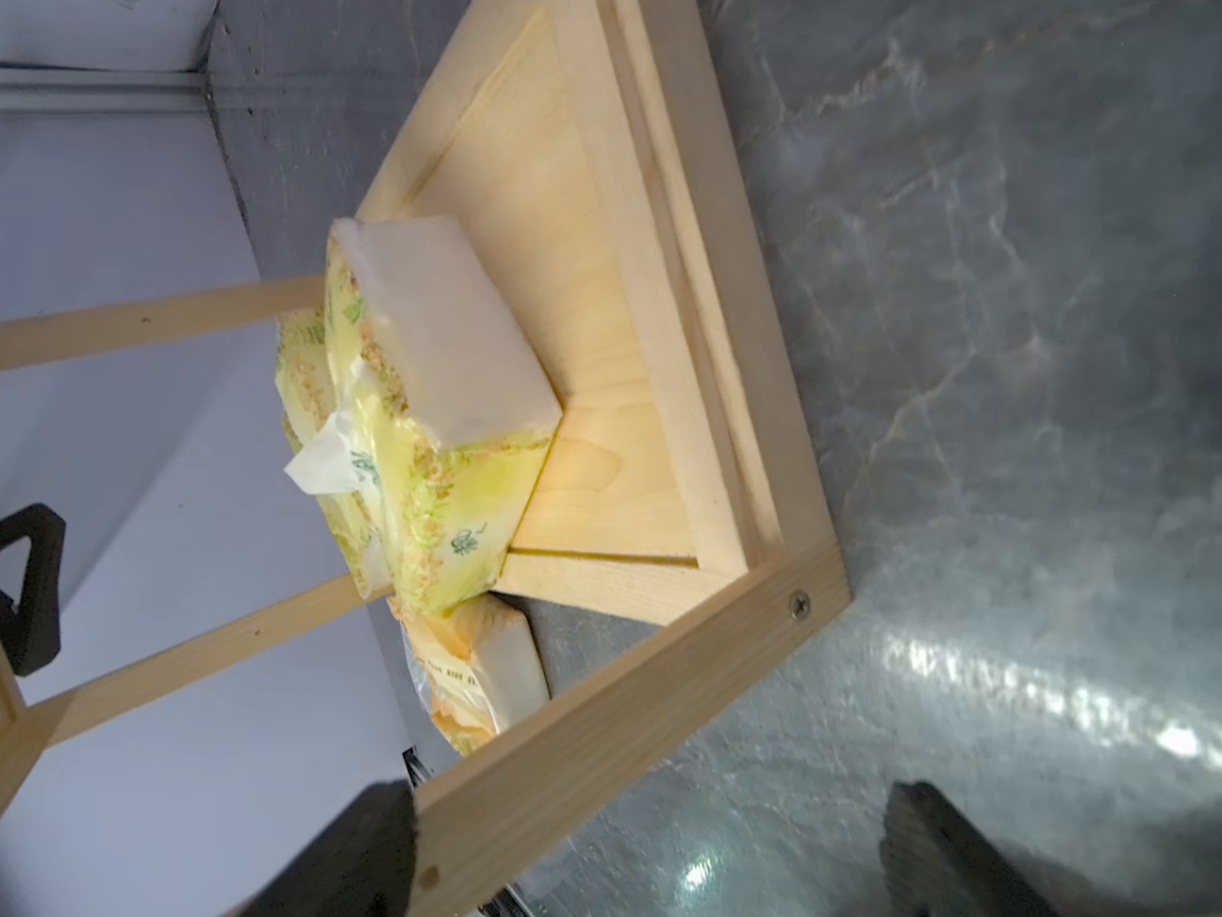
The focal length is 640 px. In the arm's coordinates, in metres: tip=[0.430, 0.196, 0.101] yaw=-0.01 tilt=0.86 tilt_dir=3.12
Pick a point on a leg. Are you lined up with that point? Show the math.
Leg: at (615, 727)
Going straight down, the gripper lands at: (935, 583)
Error right in the picture ≈ -0.025 m
Error up in the picture ≈ -0.012 m
Picture right, in the arm's axes = (cos(yaw), sin(yaw)) = (cos(-0.01), sin(-0.01)) = (1.000, -0.010)
Picture up, in the arm's axes = (-sin(yaw), cos(yaw)) = (0.010, 1.000)
Move = error right × picture right + error up × picture up = -0.025 × (1.000, -0.010) + (-0.012) × (0.010, 1.000) = (-0.025, -0.012) m
New position = tip + move = (0.430, 0.196) + (-0.025, -0.012) = (0.405, 0.184) m
Distance to move = √((-0.025)² + (-0.012)²) = 0.028 m
Lined up (within 0.02 m)? 0.028 ≥ 0.02, so no
